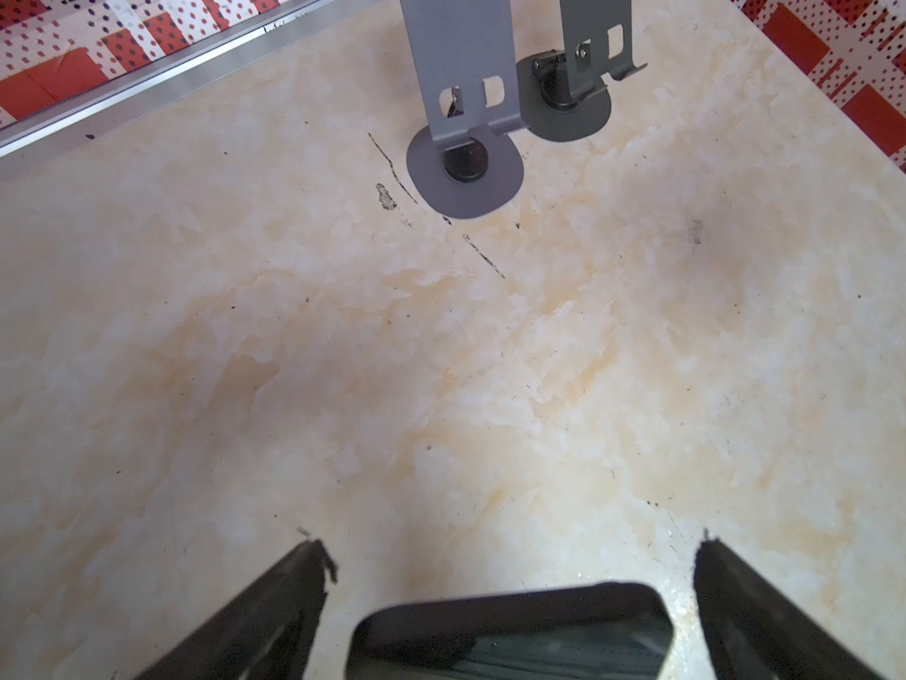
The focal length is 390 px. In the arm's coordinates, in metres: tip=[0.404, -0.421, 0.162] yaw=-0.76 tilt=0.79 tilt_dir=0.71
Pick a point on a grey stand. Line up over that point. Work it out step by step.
Grey stand: pixel (464, 161)
Where the gripper would land: (504, 567)
Gap right in the image ≈ -0.015 m
Gap up in the image ≈ 0.227 m
Image right, in the arm's axes = (cos(yaw), sin(yaw)) = (cos(-0.76), sin(-0.76)) = (0.725, -0.689)
Image up, in the arm's axes = (-sin(yaw), cos(yaw)) = (0.689, 0.725)
Move = gap right * image right + gap up * image up = -0.015 * (0.725, -0.689) + 0.227 * (0.689, 0.725) = (0.146, 0.175) m
Goal = tip + move = (0.404, -0.421) + (0.146, 0.175) = (0.550, -0.246) m
Distance to move = sqrt(0.146^2 + 0.175^2) = 0.228 m
Already lined up (within 0.02 m)? 0.228 >= 0.02, so no
